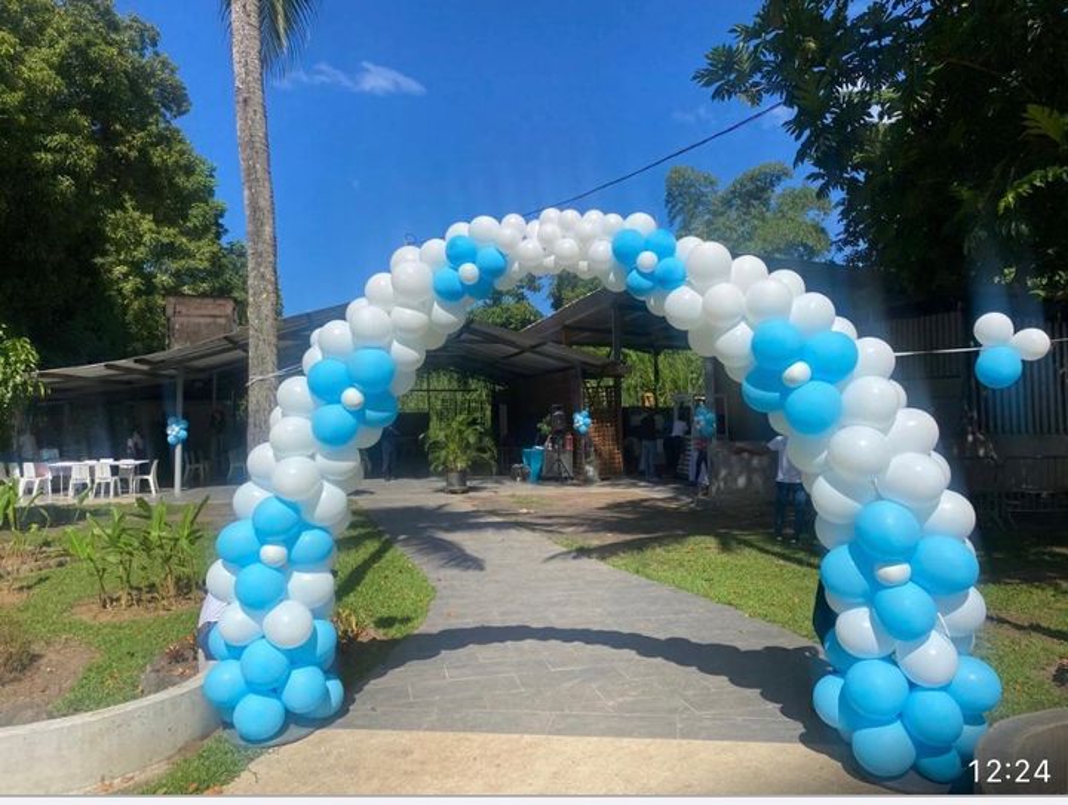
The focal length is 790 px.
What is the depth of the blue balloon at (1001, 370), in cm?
392.8
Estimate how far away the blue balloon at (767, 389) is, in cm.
419.1
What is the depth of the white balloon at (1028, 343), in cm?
393.9
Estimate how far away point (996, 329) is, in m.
3.982
